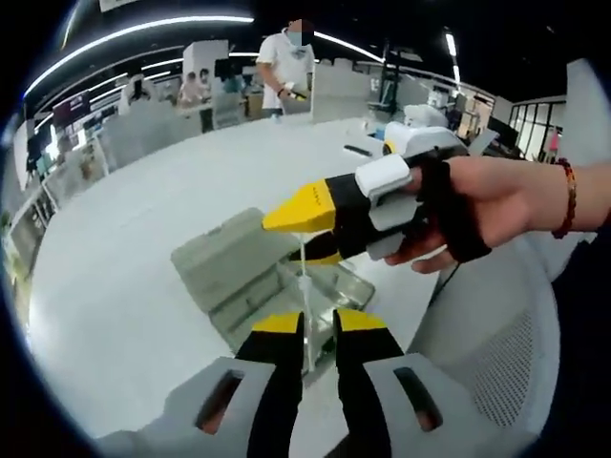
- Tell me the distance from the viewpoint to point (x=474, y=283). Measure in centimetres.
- About 21.9 cm.
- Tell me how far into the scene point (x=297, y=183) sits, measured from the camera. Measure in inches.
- About 19.6 in.
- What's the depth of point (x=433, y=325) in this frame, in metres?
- About 0.224 m.
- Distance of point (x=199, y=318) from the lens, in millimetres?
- About 217 mm.
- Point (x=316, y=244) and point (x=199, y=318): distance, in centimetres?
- About 19.4 cm.
